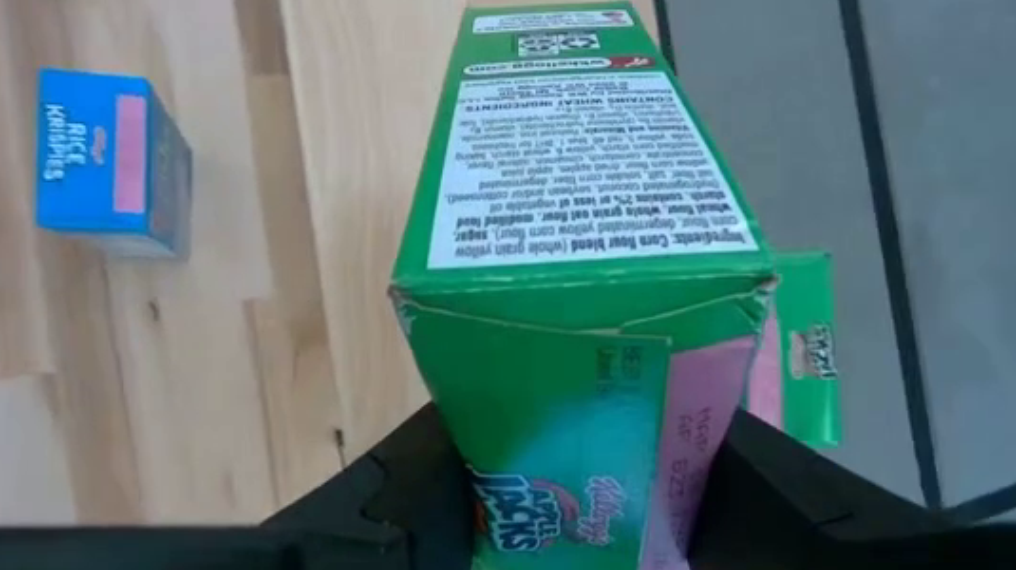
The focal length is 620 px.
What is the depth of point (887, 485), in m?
1.680
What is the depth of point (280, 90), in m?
0.416
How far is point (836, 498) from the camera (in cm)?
6.4
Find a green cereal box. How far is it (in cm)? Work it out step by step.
Position in the image: (580, 240)
Edges: (399, 254), (755, 351)
Apparent span = √((755 − 399)² + (351 − 254)²) = 369 px
True span ≈ 4.1 cm
Depth = focal length × true span ÷ apparent span = 620 × 4.1 ÷ 369 = 6.9 cm
